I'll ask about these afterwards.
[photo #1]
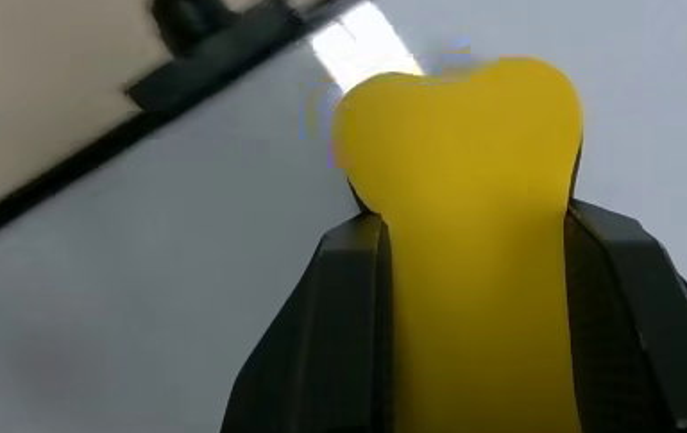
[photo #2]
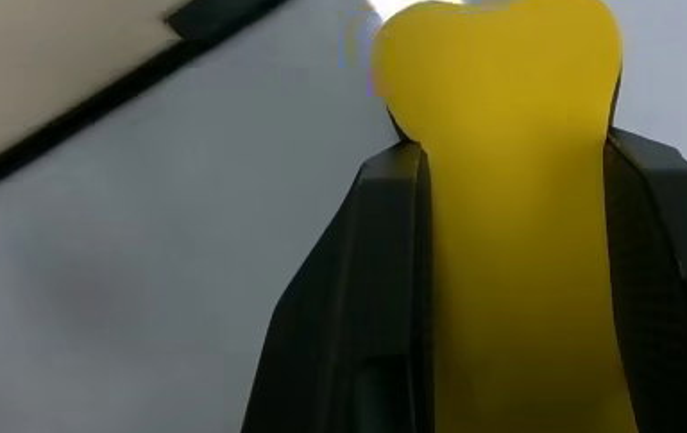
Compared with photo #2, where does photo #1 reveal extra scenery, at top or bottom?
Top.
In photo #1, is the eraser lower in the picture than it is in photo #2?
Yes.
